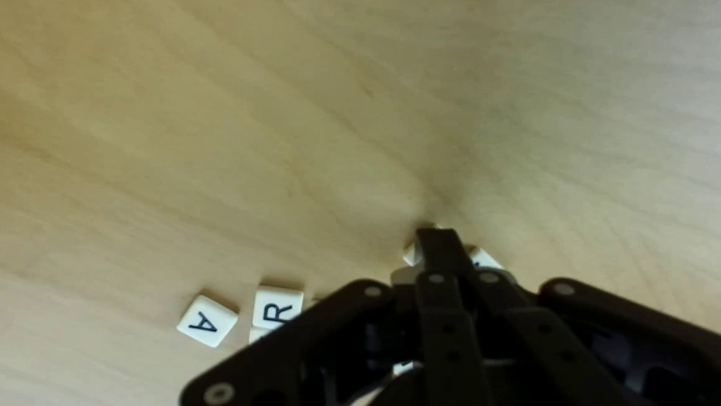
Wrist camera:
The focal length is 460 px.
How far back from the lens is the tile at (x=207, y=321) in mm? That's 183 millimeters.
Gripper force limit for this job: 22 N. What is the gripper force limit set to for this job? The gripper force limit is set to 22 N.
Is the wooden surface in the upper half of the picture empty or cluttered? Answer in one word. Empty
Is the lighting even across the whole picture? No, the left side has a warm yellow tint while the right side looks greyer, with a soft shadow near the gripper.
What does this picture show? A black robotic gripper is reaching over a few white letter tiles on a pale wooden surface.
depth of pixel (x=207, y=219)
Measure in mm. About 169 millimeters from the camera.
